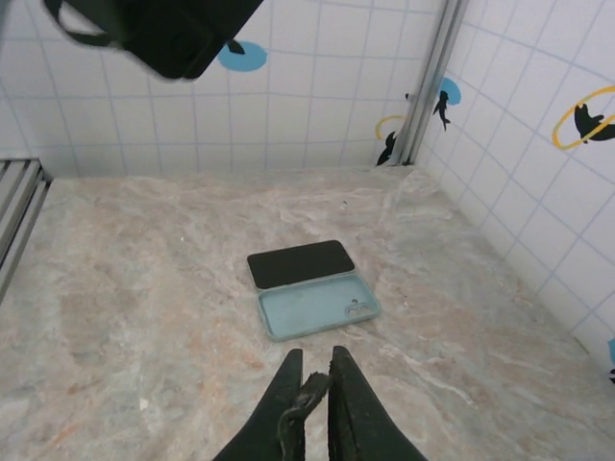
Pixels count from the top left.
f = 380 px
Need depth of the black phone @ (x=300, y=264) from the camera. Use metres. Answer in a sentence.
It's 0.533 m away.
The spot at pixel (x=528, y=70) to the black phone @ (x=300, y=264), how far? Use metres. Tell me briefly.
Straight line: 0.446 m.
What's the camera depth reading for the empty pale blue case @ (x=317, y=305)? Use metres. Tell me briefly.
Approximately 0.490 m.
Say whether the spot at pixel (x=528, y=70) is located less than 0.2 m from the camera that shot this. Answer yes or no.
no
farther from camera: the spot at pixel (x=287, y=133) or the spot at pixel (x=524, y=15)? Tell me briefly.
Farther: the spot at pixel (x=287, y=133)
